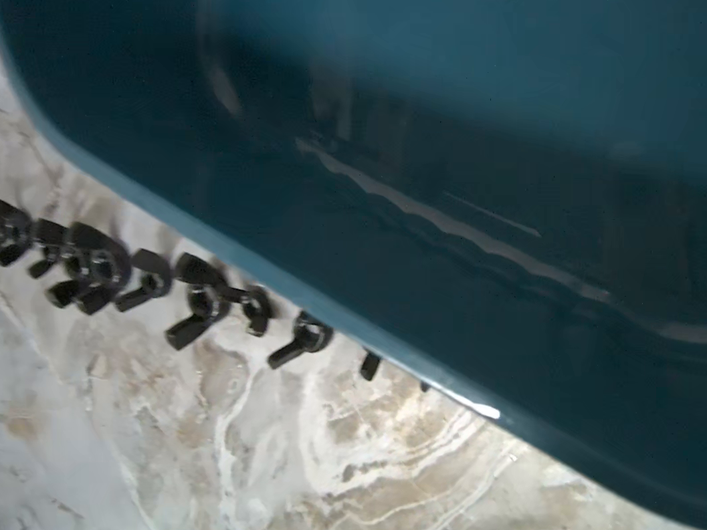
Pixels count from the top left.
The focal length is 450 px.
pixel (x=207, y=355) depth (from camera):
22.3 cm.
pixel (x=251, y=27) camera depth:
17.6 cm.
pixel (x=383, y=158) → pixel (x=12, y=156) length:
22.8 cm.
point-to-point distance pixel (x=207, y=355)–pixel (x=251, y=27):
13.0 cm.
